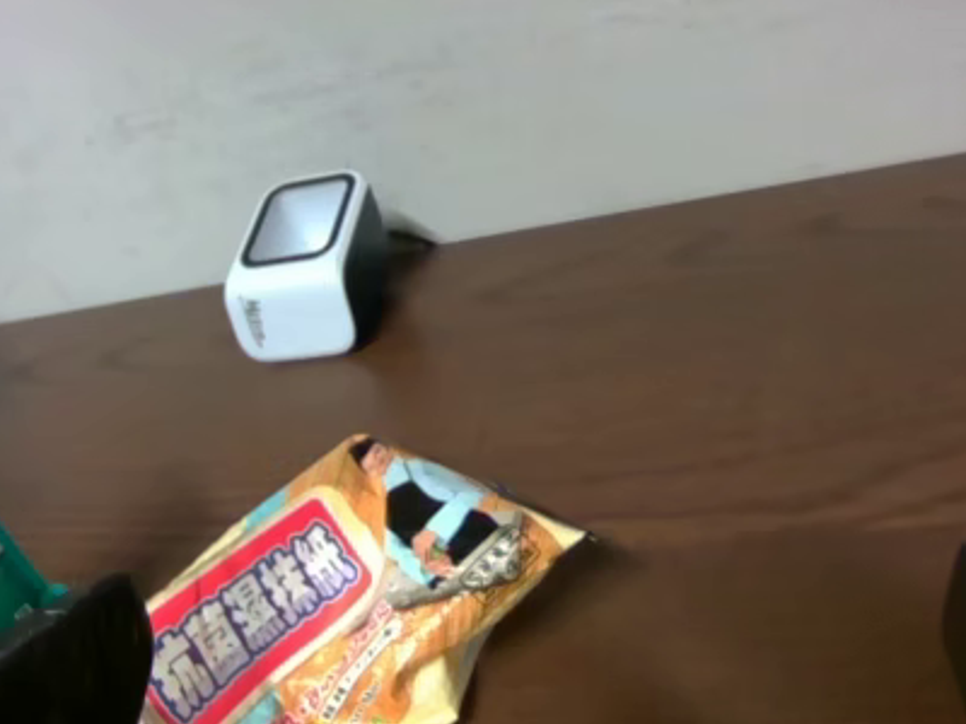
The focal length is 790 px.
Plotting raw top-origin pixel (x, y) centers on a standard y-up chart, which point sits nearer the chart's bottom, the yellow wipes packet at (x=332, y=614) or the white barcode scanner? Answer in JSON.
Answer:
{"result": "the white barcode scanner"}
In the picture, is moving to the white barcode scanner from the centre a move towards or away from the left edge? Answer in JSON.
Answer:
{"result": "towards"}
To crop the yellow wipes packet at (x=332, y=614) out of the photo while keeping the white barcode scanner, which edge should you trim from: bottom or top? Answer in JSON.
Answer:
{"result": "bottom"}
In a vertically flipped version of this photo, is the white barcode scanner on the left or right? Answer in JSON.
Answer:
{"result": "left"}
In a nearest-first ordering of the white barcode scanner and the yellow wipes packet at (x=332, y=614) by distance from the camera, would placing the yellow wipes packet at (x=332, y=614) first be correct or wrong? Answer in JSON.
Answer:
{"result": "correct"}
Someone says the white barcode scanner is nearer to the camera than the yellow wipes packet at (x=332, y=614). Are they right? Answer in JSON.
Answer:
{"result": "no"}
